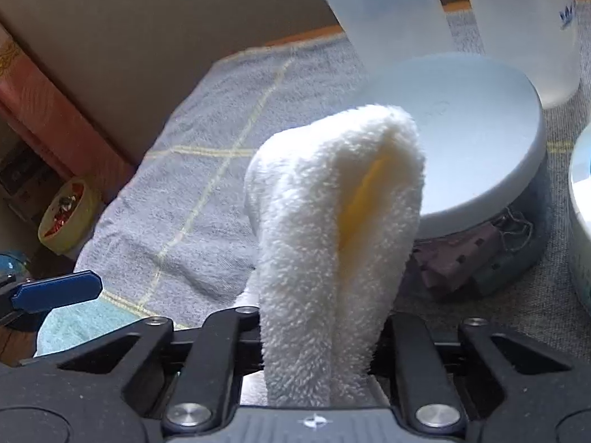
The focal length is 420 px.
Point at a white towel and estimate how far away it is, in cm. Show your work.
Position in the image: (333, 190)
Endpoints: (258, 251), (406, 260)
Size in pixels = sqrt((406 - 258)^2 + (260 - 251)^2) = 148 px
True size ≈ 3.0 cm
Depth = focal length * true size / size in pixels = 420 * 3.0 / 148 = 8.5 cm
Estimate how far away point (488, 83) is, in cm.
16.6
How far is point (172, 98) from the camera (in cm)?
100.7
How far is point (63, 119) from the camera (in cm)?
117.1
